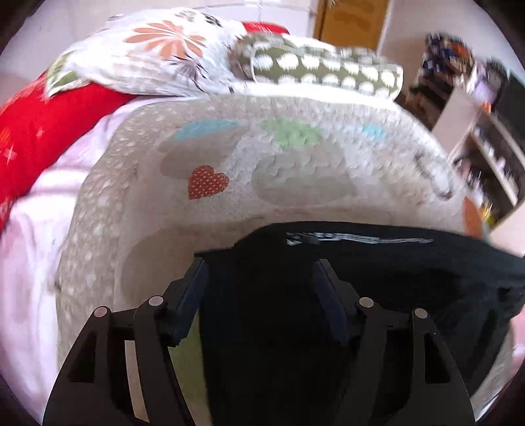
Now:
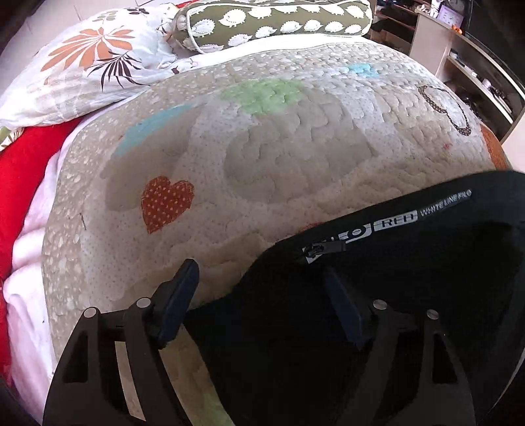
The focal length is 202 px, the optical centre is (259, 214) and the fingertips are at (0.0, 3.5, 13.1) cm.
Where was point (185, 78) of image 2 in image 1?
[237, 99]
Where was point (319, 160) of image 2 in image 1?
[315, 188]
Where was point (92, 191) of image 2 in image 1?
[148, 157]
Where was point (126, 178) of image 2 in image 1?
[180, 158]
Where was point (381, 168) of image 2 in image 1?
[356, 204]
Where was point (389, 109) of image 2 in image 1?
[380, 167]
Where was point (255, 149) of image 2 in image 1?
[275, 169]
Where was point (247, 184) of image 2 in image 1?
[264, 189]
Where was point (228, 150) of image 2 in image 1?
[258, 165]
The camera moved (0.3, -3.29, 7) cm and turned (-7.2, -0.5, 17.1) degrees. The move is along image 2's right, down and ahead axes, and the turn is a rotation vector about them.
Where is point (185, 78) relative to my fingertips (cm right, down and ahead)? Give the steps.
Same point in image 1: (237, 99)
Lens distortion: too large to triangulate
Depth by eye ≈ 22.1 cm
Right of the camera ≈ -10.4 cm
Down from the camera ≈ -19.0 cm
Offset = (right, down, depth) − fingertips = (-10.4, -19.0, 22.1) − (0.0, 3.5, 13.1) = (-10.4, -22.5, 9.0) cm
Between the fingers? no
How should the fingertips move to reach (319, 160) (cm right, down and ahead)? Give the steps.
Same point in image 1: (315, 188)
Lens distortion: too large to triangulate
Depth by eye ≈ 14.2 cm
Right of the camera ≈ 4.4 cm
Down from the camera ≈ -4.0 cm
Offset = (right, down, depth) − fingertips = (4.4, -4.0, 14.2) − (0.0, 3.5, 13.1) = (4.4, -7.5, 1.1) cm
Between the fingers? no
